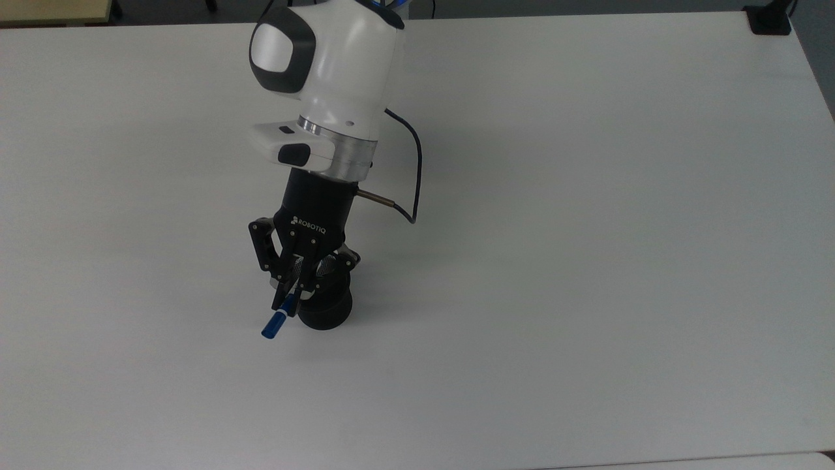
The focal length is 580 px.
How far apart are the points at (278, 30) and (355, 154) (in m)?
0.148
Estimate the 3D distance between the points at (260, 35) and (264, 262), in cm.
24.9
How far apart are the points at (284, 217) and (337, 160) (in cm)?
10.4
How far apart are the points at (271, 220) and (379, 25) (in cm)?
24.9
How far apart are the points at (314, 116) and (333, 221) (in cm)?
11.4
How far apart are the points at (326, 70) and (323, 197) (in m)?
0.130
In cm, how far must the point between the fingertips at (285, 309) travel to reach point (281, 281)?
3.8
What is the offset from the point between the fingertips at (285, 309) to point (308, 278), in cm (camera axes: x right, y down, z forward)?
3.3, -3.9, -2.8
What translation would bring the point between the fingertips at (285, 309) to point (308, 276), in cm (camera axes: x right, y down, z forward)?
3.3, -4.2, -2.8
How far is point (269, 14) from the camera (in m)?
0.616
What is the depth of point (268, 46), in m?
0.608
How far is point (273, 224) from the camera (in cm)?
65.8
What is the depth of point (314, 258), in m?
0.653
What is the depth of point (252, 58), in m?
0.628
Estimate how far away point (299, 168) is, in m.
0.633
